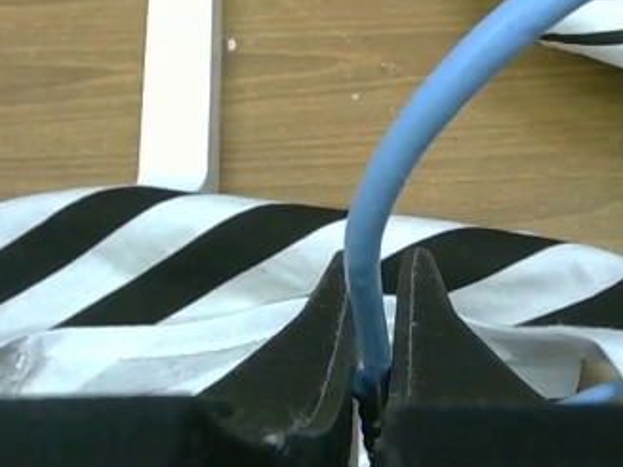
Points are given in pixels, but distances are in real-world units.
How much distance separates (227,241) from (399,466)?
254mm

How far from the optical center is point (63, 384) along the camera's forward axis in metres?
0.287

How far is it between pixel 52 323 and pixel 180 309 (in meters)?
0.051

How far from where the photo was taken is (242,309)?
0.281m

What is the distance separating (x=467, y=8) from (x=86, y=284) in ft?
0.683

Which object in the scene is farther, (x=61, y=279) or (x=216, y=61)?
(x=216, y=61)

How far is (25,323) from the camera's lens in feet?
1.005

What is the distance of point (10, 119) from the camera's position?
359mm

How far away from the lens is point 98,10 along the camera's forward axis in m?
0.370

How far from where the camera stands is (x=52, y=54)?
0.366m

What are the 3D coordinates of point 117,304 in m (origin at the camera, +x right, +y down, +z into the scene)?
(-0.073, 0.026, 0.300)

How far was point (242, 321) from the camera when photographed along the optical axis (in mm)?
277

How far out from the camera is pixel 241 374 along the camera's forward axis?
0.298 feet

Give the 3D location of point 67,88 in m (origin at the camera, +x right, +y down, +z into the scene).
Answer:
(-0.112, -0.068, 0.360)

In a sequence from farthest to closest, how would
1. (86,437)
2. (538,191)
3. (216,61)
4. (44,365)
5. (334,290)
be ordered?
(216,61) → (538,191) → (44,365) → (334,290) → (86,437)

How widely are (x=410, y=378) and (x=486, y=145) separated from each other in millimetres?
255

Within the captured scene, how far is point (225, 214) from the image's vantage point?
28.7cm

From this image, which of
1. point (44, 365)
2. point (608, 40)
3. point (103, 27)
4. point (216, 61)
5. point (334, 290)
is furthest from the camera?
point (103, 27)

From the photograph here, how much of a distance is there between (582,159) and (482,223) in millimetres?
54

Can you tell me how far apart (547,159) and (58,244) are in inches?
8.08

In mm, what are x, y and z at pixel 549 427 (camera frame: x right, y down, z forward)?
(11, 9, 33)

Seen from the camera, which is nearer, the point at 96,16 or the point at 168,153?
the point at 168,153
